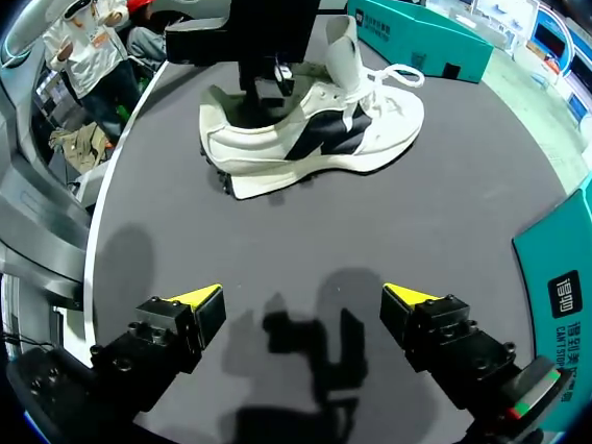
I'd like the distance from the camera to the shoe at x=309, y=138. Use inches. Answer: ~8.0 inches.
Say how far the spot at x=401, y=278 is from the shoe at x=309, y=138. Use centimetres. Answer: ~16.9 centimetres.
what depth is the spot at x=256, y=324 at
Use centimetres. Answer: ~19.6 centimetres.
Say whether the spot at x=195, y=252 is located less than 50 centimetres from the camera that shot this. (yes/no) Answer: Yes.
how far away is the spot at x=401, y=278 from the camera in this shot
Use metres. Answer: ~0.202 metres.
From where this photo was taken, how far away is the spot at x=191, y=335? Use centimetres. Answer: ~7.6 centimetres.
